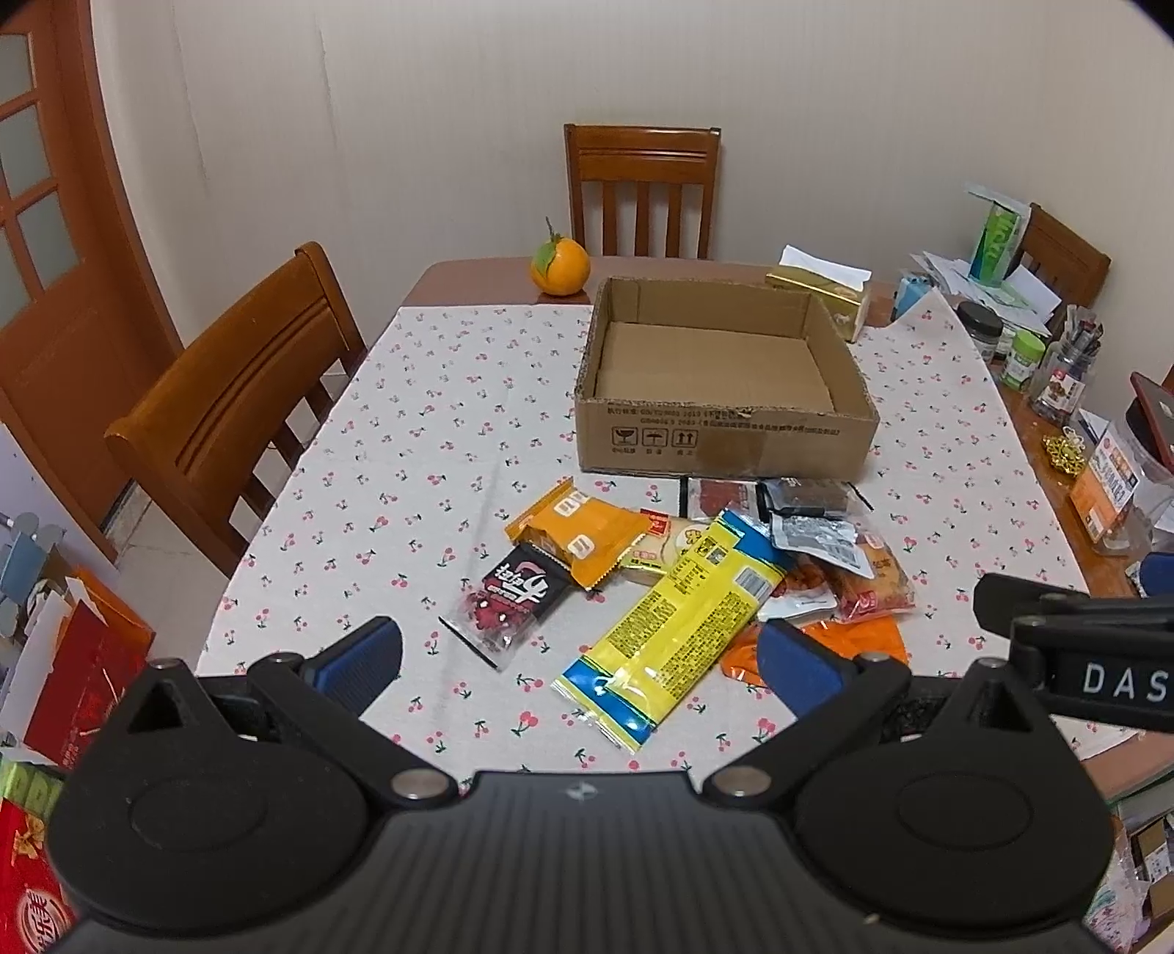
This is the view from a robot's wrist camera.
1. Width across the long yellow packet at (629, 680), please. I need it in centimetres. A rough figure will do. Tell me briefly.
Maybe 6 cm.
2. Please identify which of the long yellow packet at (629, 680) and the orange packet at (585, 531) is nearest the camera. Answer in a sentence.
It looks like the long yellow packet is nearer.
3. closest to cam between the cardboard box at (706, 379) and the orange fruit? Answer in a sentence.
It looks like the cardboard box is nearer.
